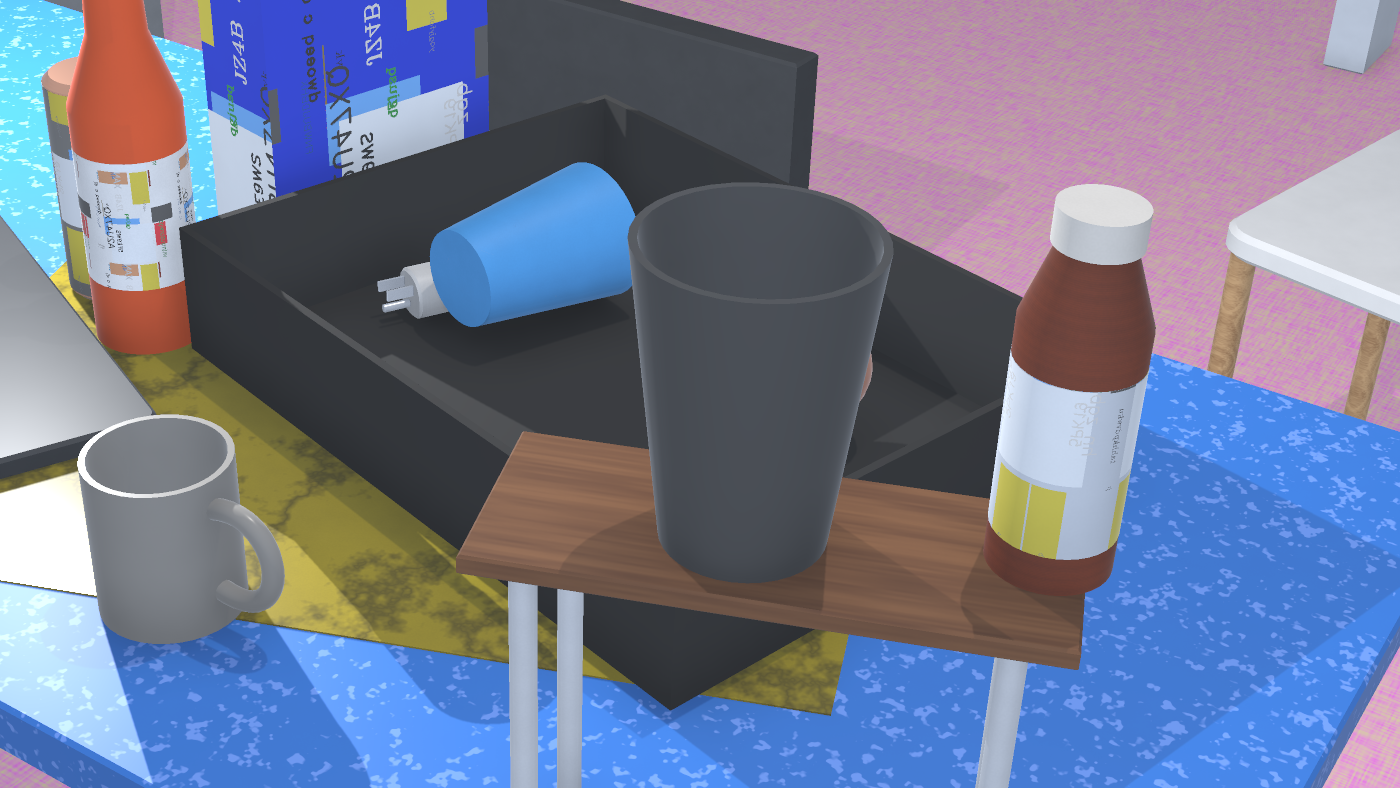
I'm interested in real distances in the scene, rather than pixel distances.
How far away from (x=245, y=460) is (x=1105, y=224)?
552mm

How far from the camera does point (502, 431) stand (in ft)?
3.428

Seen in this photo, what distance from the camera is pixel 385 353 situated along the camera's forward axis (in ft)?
3.637

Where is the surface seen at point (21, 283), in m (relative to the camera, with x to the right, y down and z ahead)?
(-0.388, -0.063, 1.142)

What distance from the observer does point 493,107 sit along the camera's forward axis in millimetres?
2734

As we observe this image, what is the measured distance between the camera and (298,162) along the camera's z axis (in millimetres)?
1129

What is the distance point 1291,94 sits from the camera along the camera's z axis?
358.5cm

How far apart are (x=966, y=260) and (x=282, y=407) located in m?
2.037

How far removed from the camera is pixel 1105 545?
662 millimetres

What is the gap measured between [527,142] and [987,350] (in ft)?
1.065

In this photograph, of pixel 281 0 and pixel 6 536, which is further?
pixel 281 0

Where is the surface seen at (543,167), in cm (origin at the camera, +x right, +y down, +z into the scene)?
(-9.7, -14.0, 123.2)

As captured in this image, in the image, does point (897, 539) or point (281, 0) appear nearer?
point (897, 539)

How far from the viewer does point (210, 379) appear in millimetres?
1083

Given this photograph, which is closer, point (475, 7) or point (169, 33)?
point (475, 7)

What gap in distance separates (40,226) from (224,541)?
1.423 ft

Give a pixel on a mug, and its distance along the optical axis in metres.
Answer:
(172,537), 0.862 metres

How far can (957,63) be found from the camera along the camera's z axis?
3648 mm
